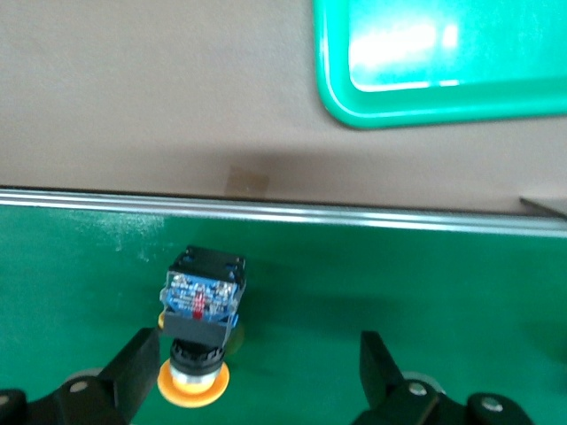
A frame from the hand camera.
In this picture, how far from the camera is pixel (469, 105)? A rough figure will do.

196 millimeters.

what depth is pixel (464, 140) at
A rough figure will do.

223 millimeters.

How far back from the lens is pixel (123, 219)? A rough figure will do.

187 millimeters.

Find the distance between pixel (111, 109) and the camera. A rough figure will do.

242 millimeters.

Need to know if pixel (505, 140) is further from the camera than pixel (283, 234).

Yep.

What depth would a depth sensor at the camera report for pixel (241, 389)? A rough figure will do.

209 millimeters.

